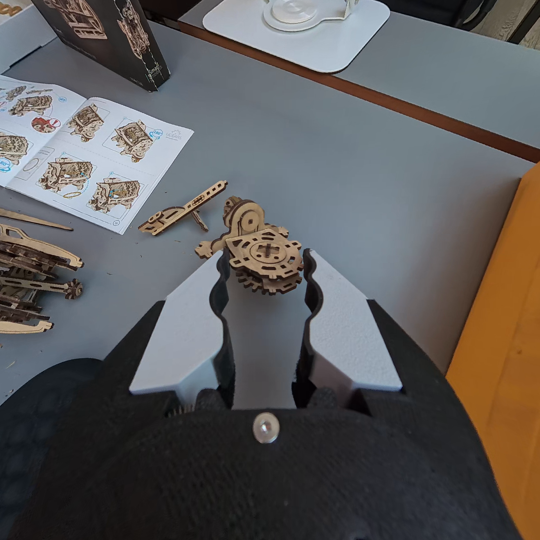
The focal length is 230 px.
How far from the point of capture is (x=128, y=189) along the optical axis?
0.23 m

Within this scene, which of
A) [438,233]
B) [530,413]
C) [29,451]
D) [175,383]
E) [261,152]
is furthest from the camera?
[261,152]

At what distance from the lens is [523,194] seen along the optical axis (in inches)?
7.63

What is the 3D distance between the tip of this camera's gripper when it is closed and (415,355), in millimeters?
103

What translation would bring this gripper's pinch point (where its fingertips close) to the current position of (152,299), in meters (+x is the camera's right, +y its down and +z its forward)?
(-0.099, 0.038, 0.039)

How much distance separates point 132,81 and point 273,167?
226 millimetres

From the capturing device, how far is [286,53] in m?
0.29

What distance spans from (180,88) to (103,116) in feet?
0.31

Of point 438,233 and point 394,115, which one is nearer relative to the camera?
point 438,233

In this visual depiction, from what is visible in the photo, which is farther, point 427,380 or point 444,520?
point 427,380

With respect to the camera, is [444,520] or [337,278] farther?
[337,278]

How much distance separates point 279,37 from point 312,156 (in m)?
0.20

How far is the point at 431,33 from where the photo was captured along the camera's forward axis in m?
0.29

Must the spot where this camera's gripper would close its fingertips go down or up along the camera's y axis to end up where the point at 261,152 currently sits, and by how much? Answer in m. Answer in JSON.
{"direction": "up", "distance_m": 0.112}

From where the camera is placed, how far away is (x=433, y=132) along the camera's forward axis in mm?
238

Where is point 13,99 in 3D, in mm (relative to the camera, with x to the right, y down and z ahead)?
(-308, -204, 271)

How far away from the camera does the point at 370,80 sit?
26.9 cm

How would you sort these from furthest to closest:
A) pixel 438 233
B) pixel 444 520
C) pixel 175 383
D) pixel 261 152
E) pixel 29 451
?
pixel 261 152 > pixel 438 233 > pixel 29 451 > pixel 175 383 > pixel 444 520

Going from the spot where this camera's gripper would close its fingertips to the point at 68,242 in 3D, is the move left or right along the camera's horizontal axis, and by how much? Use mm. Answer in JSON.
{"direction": "left", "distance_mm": 189}

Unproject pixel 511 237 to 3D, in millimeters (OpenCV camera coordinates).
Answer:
(187, -25, 175)

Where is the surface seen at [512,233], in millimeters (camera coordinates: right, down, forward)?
(190, -29, 177)

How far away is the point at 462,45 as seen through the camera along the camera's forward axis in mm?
282

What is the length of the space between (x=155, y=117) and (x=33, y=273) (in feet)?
0.68

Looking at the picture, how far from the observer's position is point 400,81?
266 millimetres

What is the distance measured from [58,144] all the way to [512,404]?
0.42 m

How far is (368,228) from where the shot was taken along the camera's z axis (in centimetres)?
20.5
